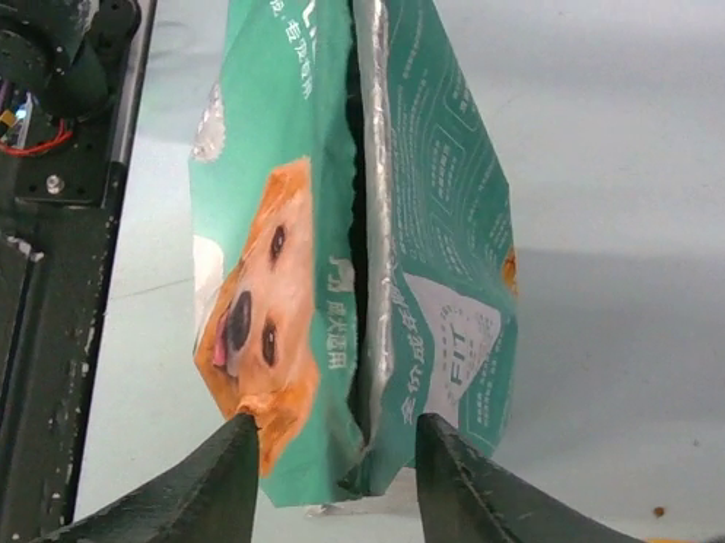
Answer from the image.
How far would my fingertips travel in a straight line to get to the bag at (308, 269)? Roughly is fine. approximately 6 cm
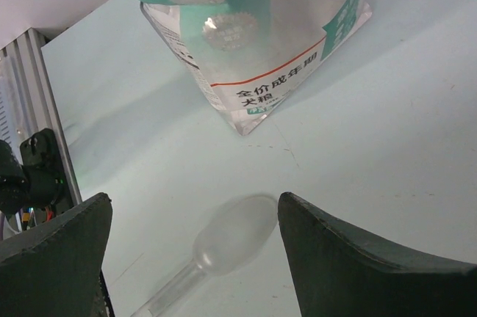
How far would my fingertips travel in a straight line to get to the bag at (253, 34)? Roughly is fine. approximately 15 cm
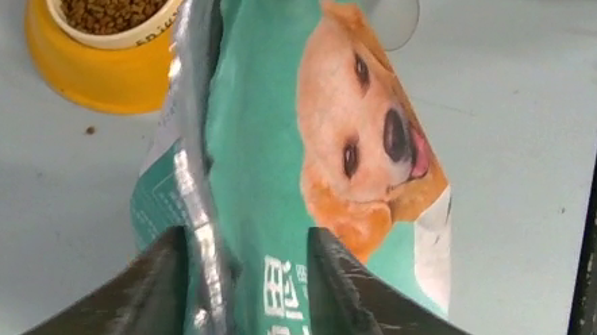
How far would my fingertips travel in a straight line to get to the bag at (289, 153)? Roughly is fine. approximately 5 cm
